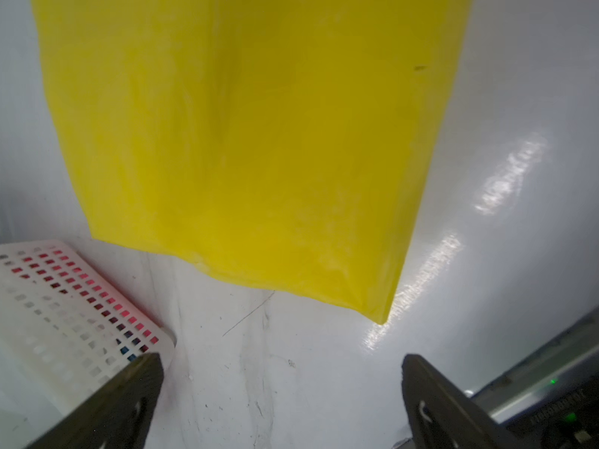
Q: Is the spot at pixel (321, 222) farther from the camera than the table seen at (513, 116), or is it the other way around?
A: the spot at pixel (321, 222)
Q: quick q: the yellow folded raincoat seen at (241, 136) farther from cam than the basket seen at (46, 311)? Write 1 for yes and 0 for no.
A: 0
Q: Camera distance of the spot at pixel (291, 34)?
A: 13 cm
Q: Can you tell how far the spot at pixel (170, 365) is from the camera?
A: 28 cm
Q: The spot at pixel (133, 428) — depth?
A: 8 cm
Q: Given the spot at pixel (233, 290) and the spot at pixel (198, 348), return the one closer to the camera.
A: the spot at pixel (233, 290)
